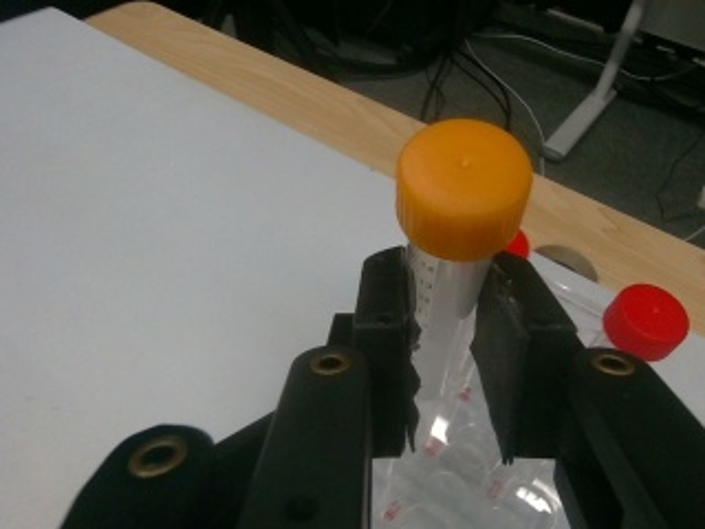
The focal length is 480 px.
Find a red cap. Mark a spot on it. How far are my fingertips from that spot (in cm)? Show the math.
Where the fingertips would meet: at (433, 291), depth ~ 11.2 cm
Red cap: at (644, 314), depth ~ 13.5 cm
Forward = object depth - fingertip depth = 13.5 - 11.2 = 2.3 cm
Right of the fingertips ~ 6.1 cm
Down from the fingertips ~ 0.8 cm
Total distance = sqrt(forward**2 + right**2 + down**2) = sqrt(2.3**2 + 6.1**2 + 0.8**2) = 6.6 cm
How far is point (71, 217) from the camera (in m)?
0.311
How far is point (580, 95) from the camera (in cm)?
158.0
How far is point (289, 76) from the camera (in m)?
0.466
